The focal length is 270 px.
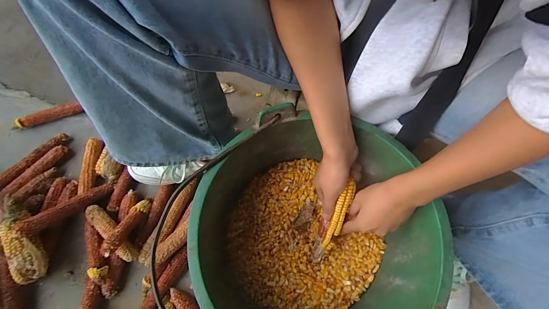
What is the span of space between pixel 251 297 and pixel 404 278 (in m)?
0.223

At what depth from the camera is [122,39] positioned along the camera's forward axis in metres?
0.228

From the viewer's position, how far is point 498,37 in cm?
29.9

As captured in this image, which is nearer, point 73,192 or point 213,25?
point 213,25

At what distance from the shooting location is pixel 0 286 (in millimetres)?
460

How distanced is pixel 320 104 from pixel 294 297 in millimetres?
296

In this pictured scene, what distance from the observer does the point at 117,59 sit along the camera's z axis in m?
0.253

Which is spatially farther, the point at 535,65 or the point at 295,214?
the point at 295,214

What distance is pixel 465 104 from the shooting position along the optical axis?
319mm

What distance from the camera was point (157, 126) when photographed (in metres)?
0.378

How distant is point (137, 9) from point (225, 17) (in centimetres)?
8.2

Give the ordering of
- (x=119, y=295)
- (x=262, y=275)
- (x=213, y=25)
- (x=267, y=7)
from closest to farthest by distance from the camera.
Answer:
1. (x=213, y=25)
2. (x=267, y=7)
3. (x=262, y=275)
4. (x=119, y=295)

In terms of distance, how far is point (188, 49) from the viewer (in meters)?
0.255

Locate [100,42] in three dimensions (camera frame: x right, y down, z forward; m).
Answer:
(-0.155, -0.099, 0.234)

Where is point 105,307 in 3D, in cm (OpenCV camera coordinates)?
(-31.5, 28.5, 48.1)

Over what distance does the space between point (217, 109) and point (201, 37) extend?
13.9 cm

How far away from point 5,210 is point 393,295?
679 millimetres

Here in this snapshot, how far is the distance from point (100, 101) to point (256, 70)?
195 mm

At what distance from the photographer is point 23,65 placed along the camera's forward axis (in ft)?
2.273

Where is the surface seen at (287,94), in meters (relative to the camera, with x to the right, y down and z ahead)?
(0.021, -0.102, 0.461)

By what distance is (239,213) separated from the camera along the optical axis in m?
0.467

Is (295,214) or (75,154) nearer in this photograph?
(295,214)

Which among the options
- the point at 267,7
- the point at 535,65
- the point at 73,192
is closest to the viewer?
the point at 535,65
